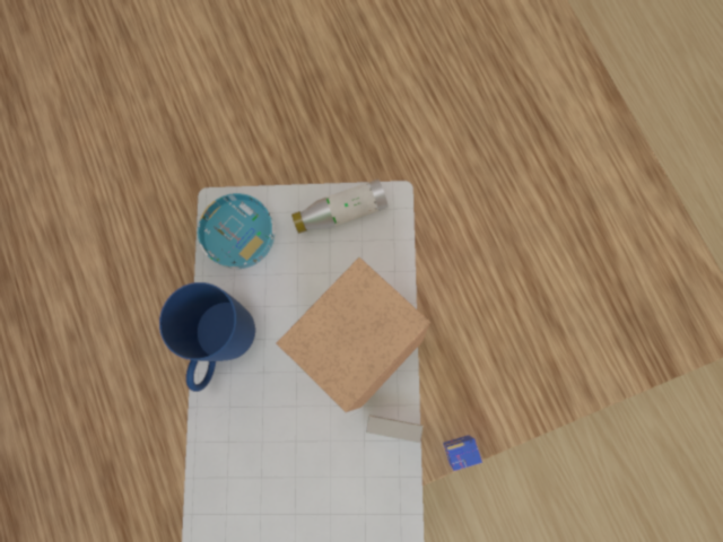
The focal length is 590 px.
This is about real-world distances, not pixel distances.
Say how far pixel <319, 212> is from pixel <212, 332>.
Approx. 22.3 centimeters
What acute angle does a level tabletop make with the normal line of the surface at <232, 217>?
Approx. 90 deg
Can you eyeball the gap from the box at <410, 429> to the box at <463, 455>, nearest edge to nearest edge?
Approx. 3.0 centimeters
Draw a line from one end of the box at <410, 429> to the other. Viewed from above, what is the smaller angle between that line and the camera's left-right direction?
Approx. 10 deg
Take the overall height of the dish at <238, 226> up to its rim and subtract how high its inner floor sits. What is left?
Approx. 2.0 centimeters
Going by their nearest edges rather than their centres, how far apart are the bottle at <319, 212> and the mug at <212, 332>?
Approx. 12.5 centimeters
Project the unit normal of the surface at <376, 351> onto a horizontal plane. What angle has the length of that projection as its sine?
Approx. 0 deg
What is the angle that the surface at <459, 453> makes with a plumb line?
Approx. 90 deg
